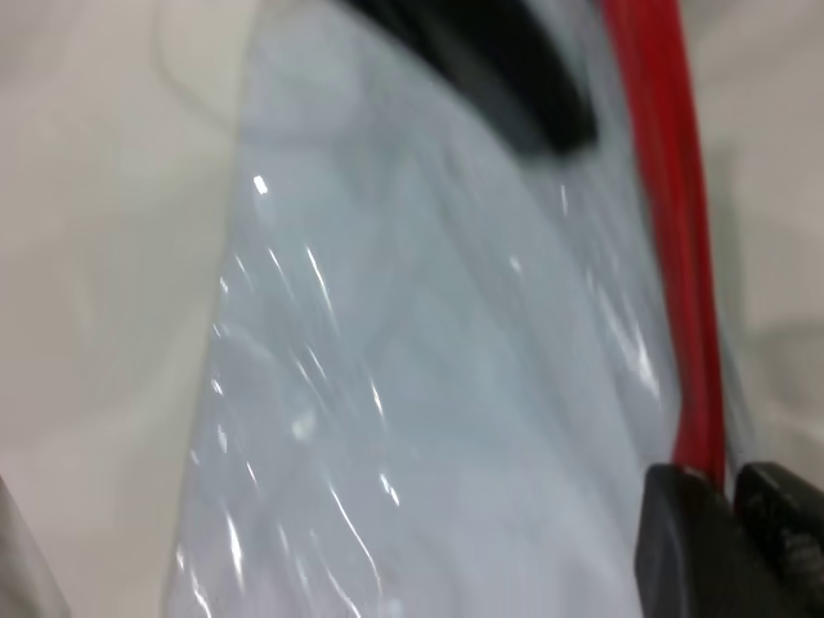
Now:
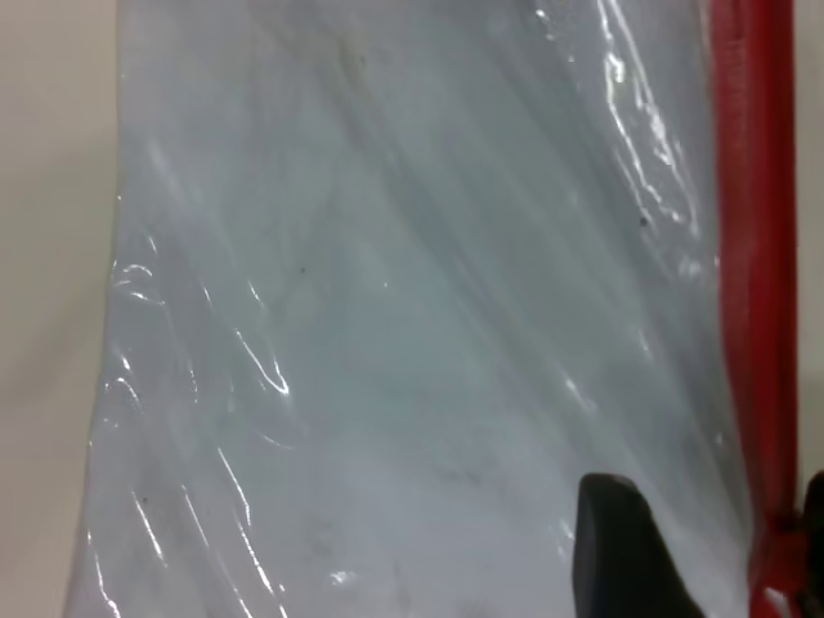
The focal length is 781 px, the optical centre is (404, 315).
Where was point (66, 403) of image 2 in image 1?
[164, 365]
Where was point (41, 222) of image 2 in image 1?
[119, 205]
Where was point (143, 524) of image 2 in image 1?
[246, 464]
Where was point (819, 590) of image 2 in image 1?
on the gripper
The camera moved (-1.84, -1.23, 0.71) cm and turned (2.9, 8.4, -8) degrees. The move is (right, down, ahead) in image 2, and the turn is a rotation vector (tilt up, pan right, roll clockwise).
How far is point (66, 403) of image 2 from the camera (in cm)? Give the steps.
In image 1: (164, 365)
Lens distortion: small
Corrected for the turn = (164, 365) rotated by (-2.9, -8.4, 8) degrees = (23, 365)
Disparity in x = 23 - 66 = -43 px
Pixels from centre = 23 - 404 = -381 px
Depth = (focal length · move right - pixels from centre · move ahead) / disparity = (781 · (-1.84) - (-381) · 0.71) / (-43) = (-1437.04 - (-270.51)) / (-43) = -1166.53 / (-43) = 27.1 cm
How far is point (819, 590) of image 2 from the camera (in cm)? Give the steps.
In image 1: it moves with the camera, so can't triangulate
Depth ≈ 12.0 cm
